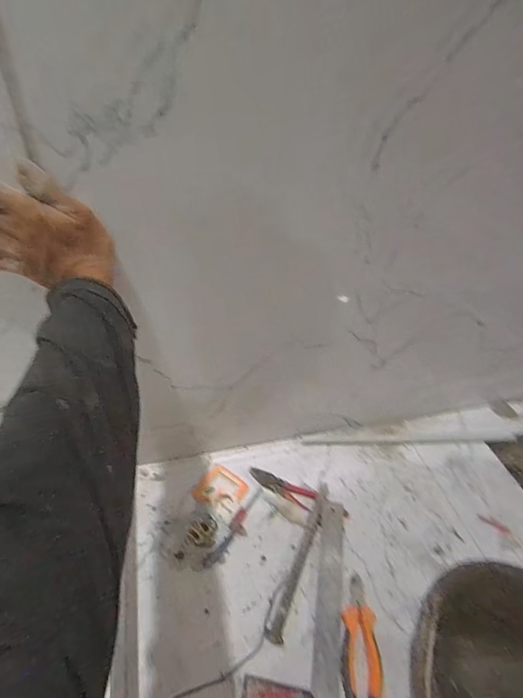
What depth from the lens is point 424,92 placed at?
1.274ft

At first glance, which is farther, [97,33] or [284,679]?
[284,679]

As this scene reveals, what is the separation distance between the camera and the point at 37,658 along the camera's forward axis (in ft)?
0.620

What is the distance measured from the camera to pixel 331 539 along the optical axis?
0.638 meters

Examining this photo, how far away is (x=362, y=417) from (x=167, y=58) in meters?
0.696

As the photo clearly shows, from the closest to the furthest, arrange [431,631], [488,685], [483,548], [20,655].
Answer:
[20,655], [431,631], [488,685], [483,548]

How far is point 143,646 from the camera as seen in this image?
51.6 cm

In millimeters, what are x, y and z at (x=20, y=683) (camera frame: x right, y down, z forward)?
(-117, 162, 179)

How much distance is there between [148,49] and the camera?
30.9 cm

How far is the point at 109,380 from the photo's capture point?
12.62 inches

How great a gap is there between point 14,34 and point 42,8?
0.030 metres

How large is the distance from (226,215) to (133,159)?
125mm

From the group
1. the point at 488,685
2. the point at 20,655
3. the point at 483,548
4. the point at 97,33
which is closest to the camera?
the point at 20,655

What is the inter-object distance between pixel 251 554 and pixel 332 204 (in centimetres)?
55.4

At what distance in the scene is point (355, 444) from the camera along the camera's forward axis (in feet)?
2.611

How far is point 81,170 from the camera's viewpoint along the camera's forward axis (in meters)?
0.356

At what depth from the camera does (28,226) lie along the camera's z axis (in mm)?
346

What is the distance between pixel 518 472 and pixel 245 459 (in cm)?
71.1

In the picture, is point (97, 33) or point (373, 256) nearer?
point (97, 33)

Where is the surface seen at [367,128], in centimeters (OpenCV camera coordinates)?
(11.7, -24.4, 41.1)

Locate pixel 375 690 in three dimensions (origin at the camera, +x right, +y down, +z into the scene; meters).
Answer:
(0.152, 0.456, 0.496)

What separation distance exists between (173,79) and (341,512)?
2.226 feet
